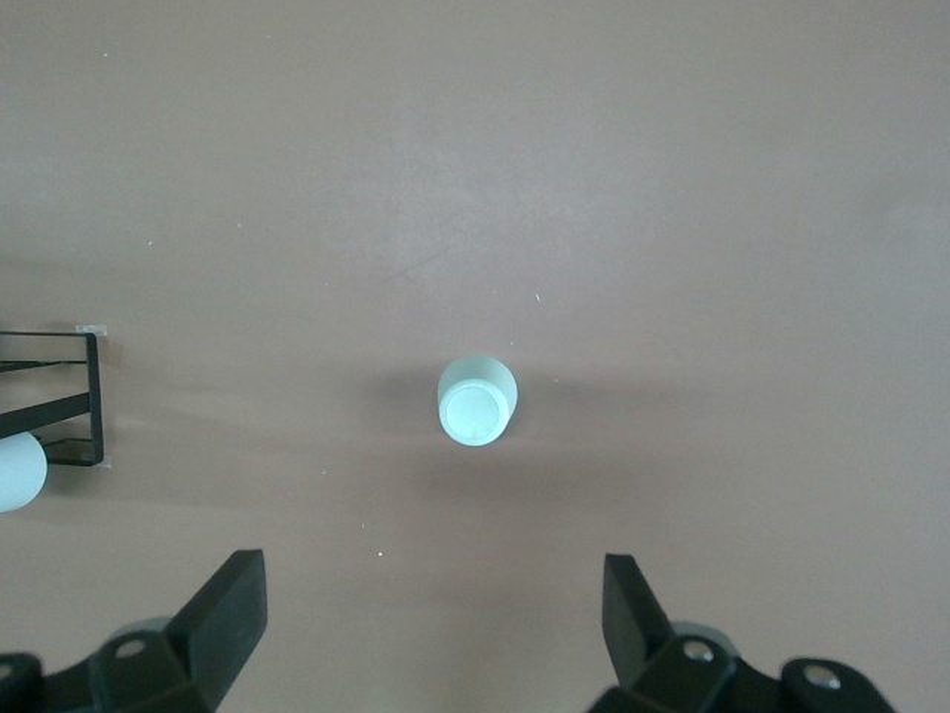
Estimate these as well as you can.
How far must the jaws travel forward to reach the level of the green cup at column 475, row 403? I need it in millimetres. 305 millimetres
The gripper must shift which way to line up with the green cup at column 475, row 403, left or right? right
